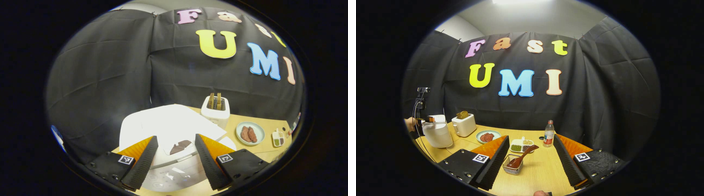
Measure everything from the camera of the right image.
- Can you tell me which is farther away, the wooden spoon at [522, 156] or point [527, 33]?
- Point [527, 33].
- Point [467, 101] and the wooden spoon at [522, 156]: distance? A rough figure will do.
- 96 centimetres.
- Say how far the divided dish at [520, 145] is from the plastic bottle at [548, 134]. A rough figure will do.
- 20 centimetres.
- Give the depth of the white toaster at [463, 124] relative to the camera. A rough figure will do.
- 49 centimetres.
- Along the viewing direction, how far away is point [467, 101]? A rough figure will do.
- 85 centimetres.
